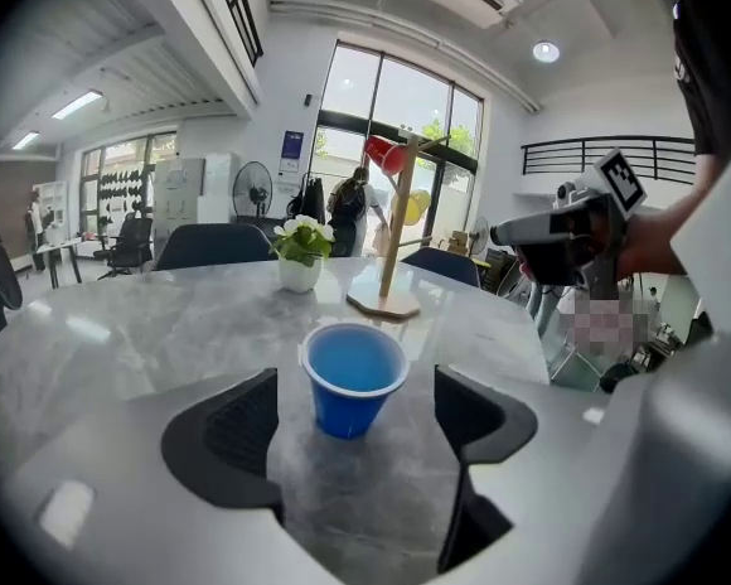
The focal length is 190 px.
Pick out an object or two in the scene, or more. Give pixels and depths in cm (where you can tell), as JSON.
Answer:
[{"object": "blue cup", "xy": [353, 376]}, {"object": "wooden mug tree", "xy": [398, 242], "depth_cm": 36.3}]

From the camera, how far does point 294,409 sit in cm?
15.3

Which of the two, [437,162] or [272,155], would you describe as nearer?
[272,155]

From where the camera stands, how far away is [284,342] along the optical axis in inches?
9.14

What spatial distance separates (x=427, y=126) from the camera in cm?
300.0

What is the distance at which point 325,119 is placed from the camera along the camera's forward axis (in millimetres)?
2536

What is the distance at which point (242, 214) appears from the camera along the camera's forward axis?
239.8 centimetres

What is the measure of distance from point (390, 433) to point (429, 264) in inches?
32.20

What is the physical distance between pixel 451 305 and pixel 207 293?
0.532m

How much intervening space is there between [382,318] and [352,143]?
12.432 feet

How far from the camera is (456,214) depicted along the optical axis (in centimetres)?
396.6

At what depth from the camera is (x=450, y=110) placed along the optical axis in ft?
9.522

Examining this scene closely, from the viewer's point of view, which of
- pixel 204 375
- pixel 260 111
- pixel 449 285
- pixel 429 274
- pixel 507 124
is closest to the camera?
pixel 204 375

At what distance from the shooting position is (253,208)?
7.946ft

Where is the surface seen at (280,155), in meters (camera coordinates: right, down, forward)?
(-1.359, -2.164, 2.426)

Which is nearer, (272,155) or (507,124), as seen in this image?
(272,155)

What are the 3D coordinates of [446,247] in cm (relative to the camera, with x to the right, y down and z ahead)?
(158.0, -85.3, 345.0)

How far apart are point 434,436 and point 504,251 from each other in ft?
15.051
